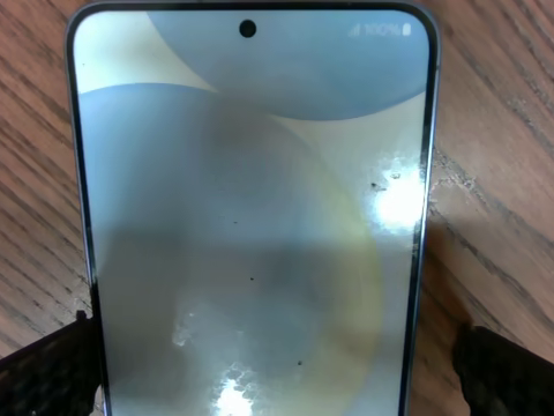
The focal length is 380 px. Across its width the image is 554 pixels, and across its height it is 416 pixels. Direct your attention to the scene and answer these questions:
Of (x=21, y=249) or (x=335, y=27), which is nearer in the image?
(x=335, y=27)

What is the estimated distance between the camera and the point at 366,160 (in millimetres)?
81

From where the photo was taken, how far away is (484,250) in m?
0.09

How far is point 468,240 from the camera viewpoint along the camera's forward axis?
93 millimetres

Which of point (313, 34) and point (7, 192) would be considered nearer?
point (313, 34)

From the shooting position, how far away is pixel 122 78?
0.08 metres

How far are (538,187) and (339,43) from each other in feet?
0.20

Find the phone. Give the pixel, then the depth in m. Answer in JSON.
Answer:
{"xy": [249, 198], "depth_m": 0.083}

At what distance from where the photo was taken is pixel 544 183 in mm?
89

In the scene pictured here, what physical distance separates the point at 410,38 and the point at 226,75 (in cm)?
3.8

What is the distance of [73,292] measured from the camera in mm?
101

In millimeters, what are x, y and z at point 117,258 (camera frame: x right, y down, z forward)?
(-37, 12, 88)

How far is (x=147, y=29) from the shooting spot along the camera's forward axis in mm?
77

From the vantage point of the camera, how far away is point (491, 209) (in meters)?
0.09

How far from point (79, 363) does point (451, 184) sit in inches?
3.79

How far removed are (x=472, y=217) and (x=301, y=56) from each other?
57 millimetres

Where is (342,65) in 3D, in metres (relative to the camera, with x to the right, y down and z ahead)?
(0.013, -0.029, 0.077)
